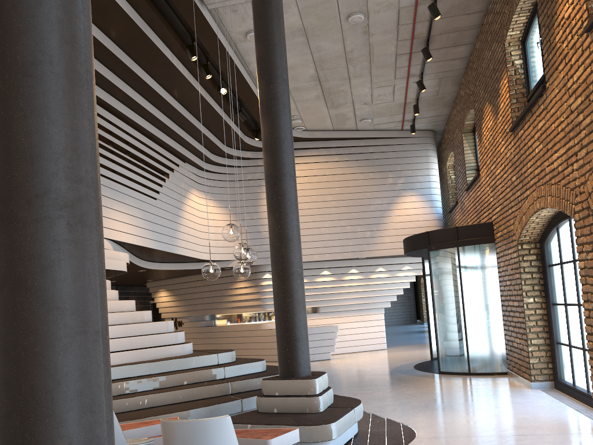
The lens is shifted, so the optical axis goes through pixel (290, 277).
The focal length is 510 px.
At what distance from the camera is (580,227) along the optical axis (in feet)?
17.6

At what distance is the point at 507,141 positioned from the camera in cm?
797

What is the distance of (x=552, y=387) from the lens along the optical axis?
25.0 feet

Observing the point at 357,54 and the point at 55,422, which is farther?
the point at 357,54

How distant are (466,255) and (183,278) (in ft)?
31.0

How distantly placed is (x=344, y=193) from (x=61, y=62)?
41.8 ft

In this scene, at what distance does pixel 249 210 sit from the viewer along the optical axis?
45.6 ft

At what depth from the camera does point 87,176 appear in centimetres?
164

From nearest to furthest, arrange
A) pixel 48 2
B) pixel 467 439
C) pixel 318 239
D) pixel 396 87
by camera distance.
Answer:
pixel 48 2, pixel 467 439, pixel 396 87, pixel 318 239

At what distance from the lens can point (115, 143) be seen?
926 centimetres

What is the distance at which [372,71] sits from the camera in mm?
10375

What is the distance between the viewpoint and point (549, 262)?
7552mm

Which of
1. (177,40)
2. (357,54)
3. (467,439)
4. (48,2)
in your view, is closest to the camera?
(48,2)

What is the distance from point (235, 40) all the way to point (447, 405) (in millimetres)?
6849

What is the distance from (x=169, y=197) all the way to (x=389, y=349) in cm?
814

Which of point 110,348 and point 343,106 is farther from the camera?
point 343,106

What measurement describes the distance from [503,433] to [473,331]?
4193mm

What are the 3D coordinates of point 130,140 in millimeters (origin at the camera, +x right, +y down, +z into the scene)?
(-3059, -2623, 9763)

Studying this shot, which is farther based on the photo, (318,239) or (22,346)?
(318,239)

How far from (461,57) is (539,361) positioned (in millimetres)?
6084

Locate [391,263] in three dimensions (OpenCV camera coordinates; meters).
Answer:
(2.95, -0.42, 14.88)

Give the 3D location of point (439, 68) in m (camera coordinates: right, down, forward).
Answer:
(3.05, -4.29, 10.47)

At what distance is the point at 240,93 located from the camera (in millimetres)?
10495
